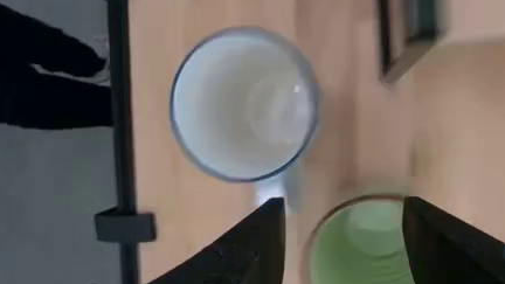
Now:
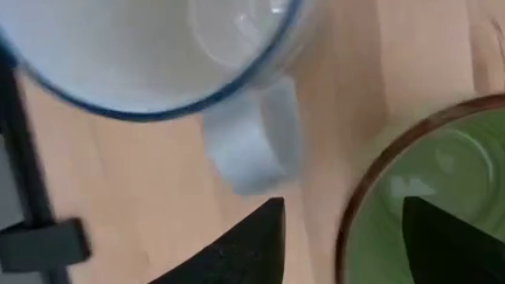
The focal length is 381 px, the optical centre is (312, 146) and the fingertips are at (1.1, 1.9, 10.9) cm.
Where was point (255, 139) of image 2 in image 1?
[278, 192]
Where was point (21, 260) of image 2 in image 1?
[109, 234]
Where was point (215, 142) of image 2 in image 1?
[261, 191]
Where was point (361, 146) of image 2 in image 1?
[337, 192]
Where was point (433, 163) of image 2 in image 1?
[374, 213]
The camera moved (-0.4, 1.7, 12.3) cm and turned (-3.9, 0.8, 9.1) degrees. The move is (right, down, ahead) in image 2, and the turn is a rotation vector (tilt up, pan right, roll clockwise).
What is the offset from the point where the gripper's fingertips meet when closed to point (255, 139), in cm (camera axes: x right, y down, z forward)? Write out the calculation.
In image 1: (278, 192)
Lens distortion: small
Without the rotation = (278, 192) rotated by (3.9, -0.8, -9.1) degrees = (279, 171)
Disparity in y = 171 − 139 = 32 px
Pixels from centre = 171 − 146 = 25 px
Depth = (focal length × move down − pixels from centre × move ahead) / disparity = (381 × 1.7 − 25 × 12.3) / 32 = (647.7 − 307.5) / 32 = 340.2 / 32 = 10.6 cm
Right of the camera = (x − centre x) × depth / focal length = (255 − 312) × 10.6 / 381 = -1.6 cm
Down from the camera = (y − centre y) × depth / focal length = (139 − 146) × 10.6 / 381 = -0.2 cm
Offset = (right, down, depth) − fingertips = (-1.6, -0.2, 10.6) − (1.1, 1.9, 10.9) = (-2.7, -2.1, -0.3) cm
Between the fingers? no
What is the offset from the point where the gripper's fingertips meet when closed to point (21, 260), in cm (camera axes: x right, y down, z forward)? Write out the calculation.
In image 1: (109, 234)
Lens distortion: small
Without the rotation = (109, 234) rotated by (3.9, -0.8, -9.1) degrees = (120, 239)
Disparity in x = 120 − 21 = 99 px
Pixels from centre = 120 − 312 = -192 px
Depth = (focal length × move right − pixels from centre × move ahead) / disparity = (381 × (-0.4) − (-192) × 12.3) / 99 = (-152.4 − (-2361.6)) / 99 = 2209.2 / 99 = 22.3 cm
Right of the camera ≈ -17.2 cm
Down from the camera ≈ 6.8 cm
Offset = (right, down, depth) − fingertips = (-17.2, 6.8, 22.3) − (1.1, 1.9, 10.9) = (-18.3, 4.9, 11.4) cm
Between the fingers? no
